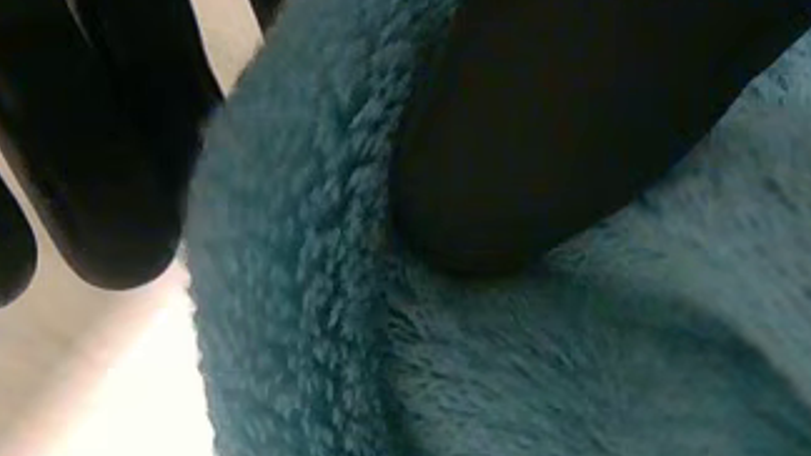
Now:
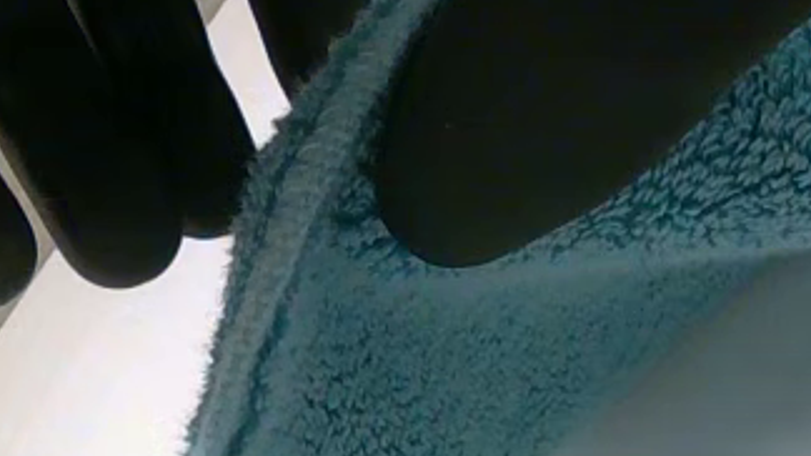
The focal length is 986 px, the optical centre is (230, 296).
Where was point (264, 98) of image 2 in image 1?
out of view
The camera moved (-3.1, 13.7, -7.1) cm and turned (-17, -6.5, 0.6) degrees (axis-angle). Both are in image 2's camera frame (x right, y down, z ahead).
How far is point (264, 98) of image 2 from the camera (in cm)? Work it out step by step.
In image 1: out of view, so can't triangulate
Depth by eye ~ 57.1 cm
